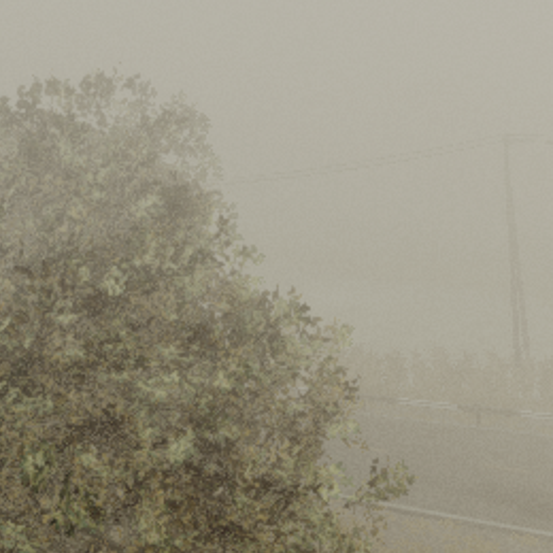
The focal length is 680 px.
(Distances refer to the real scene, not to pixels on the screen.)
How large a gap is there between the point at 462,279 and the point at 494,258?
18.6 feet

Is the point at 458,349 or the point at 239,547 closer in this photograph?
the point at 239,547

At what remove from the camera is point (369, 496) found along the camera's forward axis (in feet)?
42.4

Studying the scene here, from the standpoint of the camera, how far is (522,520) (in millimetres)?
25118

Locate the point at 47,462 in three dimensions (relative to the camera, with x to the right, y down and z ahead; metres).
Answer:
(-3.20, 2.49, 9.40)

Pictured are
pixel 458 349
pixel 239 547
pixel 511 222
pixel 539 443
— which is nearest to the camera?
pixel 239 547

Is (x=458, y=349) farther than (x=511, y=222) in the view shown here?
Yes

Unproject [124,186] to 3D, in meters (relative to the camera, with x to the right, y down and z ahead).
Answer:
(-3.78, -2.27, 16.07)

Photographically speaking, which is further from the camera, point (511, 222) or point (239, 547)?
point (511, 222)

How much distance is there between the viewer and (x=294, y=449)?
12.6 metres

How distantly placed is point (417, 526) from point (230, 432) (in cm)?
1456

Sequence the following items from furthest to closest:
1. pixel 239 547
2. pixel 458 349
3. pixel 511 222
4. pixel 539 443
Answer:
pixel 458 349
pixel 511 222
pixel 539 443
pixel 239 547

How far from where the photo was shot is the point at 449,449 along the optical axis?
29.8 meters

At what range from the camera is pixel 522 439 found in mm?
30677

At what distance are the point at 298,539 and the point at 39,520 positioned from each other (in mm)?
4228
